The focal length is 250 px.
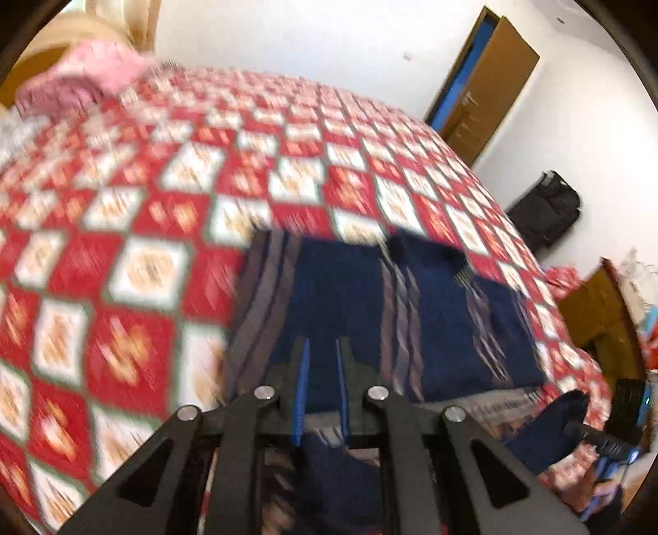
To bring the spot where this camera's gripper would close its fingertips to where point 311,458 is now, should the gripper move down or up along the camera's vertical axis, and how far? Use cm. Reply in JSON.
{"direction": "down", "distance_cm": 11.0}

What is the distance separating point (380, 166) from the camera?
53.0 centimetres

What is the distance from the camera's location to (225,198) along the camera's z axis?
1.086ft

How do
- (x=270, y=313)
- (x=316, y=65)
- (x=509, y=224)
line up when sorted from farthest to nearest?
(x=316, y=65), (x=509, y=224), (x=270, y=313)

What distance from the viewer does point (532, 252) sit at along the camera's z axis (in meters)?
1.595

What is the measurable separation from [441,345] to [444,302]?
0.065 m

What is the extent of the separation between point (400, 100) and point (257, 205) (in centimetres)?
237.7

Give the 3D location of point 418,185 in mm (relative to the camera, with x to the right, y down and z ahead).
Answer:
(230, -228, 542)

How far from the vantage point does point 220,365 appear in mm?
206

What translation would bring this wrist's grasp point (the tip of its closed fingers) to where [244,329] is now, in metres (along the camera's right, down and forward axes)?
(-0.069, 0.009, 0.086)

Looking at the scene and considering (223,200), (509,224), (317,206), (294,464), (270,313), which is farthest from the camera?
(509,224)

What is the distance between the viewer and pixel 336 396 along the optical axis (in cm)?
19.3

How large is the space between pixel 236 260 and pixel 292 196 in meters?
0.154

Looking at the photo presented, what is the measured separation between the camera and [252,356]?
20.3 cm

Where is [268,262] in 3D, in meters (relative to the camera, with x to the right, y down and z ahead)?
(-0.056, -0.019, 0.261)

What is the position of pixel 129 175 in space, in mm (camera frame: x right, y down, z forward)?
(-314, -173, 296)

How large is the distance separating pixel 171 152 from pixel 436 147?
36.83 inches

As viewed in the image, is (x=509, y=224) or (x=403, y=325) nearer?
(x=403, y=325)

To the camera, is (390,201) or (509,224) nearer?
(390,201)

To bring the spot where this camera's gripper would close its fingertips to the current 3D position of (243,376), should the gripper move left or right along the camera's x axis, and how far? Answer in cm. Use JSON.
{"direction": "left", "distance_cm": 6.5}

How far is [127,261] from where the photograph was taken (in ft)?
0.728

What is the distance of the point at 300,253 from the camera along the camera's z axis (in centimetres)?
28.1

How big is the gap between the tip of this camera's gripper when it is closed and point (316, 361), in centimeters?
9.0

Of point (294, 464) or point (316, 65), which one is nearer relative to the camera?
point (294, 464)

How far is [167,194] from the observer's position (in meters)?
0.298

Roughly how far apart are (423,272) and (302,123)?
0.514m

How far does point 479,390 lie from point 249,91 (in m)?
1.019
